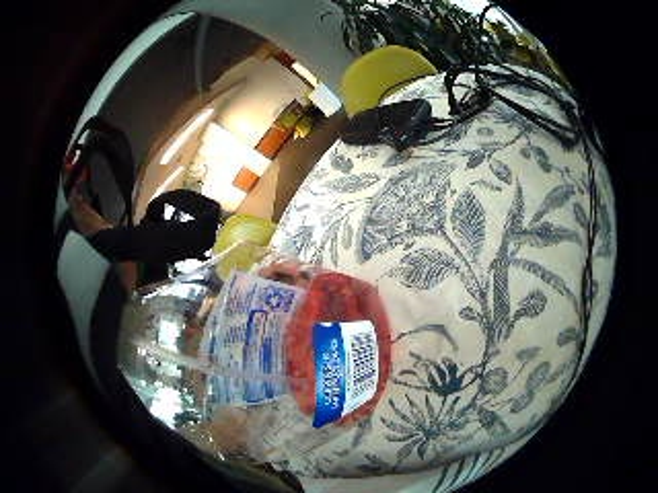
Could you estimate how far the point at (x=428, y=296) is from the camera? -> The camera is 95 mm from the point at (x=428, y=296).
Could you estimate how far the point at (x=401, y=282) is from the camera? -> The camera is 113 mm from the point at (x=401, y=282).
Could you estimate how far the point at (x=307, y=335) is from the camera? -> The camera is 77 mm from the point at (x=307, y=335).
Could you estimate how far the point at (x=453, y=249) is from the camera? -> The camera is 95 mm from the point at (x=453, y=249).
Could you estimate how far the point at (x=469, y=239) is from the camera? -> The camera is 88 mm from the point at (x=469, y=239).
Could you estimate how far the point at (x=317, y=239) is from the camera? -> The camera is 208 mm from the point at (x=317, y=239).
